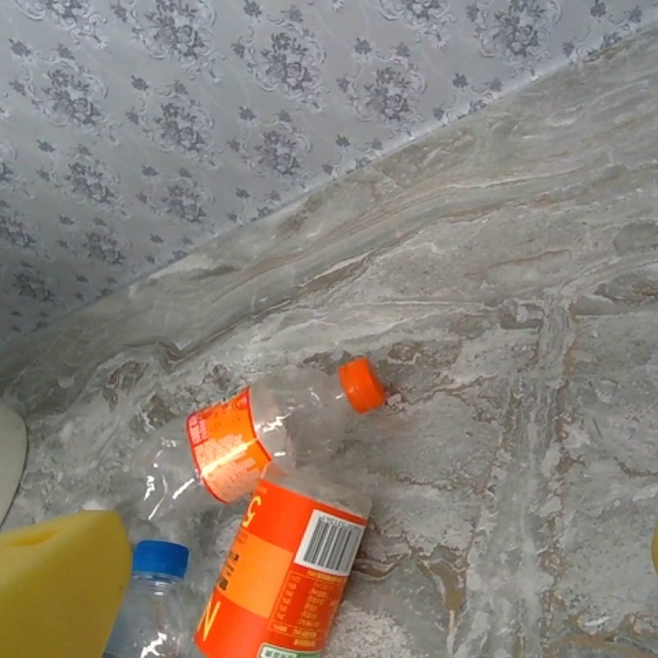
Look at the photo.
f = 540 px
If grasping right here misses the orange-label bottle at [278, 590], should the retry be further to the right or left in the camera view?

Left.

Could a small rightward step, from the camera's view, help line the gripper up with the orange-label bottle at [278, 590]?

No.

